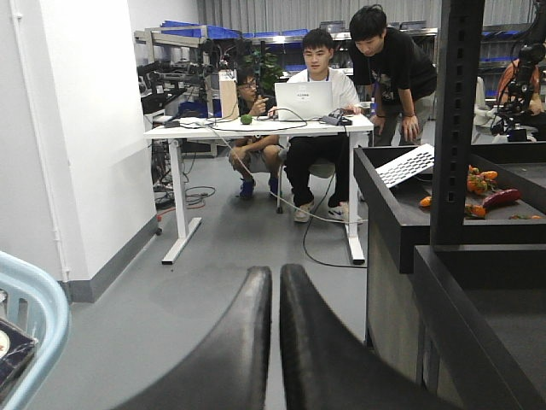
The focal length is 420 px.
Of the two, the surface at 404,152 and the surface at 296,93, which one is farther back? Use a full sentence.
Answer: Looking at the surface at 404,152 and the surface at 296,93, the one further back is the surface at 296,93.
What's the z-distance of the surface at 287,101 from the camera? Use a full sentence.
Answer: The surface at 287,101 sits 231cm from the camera.
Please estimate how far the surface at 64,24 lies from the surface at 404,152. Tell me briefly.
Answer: Straight-line distance, the surface at 64,24 to the surface at 404,152: 150cm.
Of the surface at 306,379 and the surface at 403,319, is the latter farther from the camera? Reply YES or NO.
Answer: YES
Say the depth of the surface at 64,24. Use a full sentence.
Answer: Measured from the camera, the surface at 64,24 is 182cm away.
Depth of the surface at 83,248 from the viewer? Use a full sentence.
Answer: Relative to the camera, the surface at 83,248 sits at a depth of 198cm.
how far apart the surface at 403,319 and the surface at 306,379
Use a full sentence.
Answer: The 3D distance between the surface at 403,319 and the surface at 306,379 comes to 105cm.
